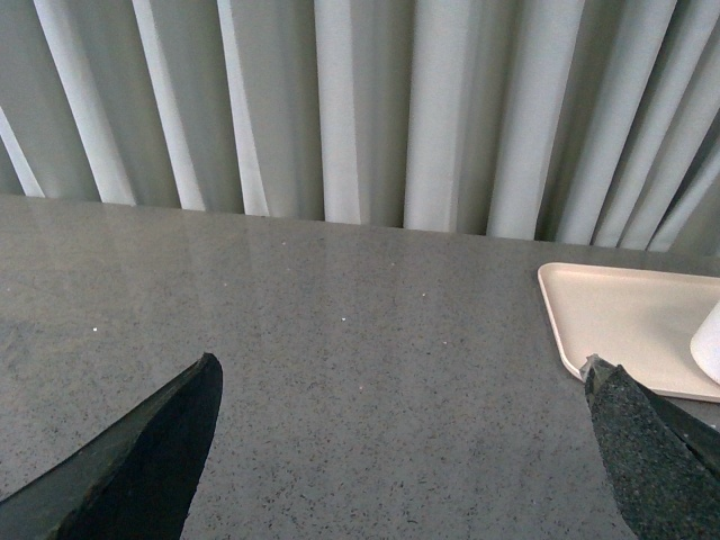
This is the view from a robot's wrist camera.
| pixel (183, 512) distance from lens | 85 mm |
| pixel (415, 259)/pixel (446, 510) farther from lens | pixel (415, 259) |
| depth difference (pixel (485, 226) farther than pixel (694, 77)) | 212 mm |
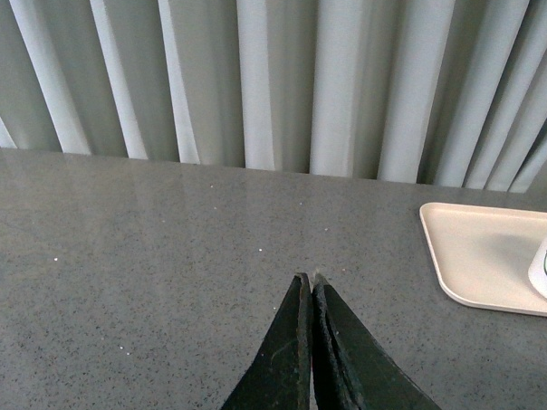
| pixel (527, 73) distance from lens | 519 mm |
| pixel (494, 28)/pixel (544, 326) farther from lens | pixel (494, 28) |
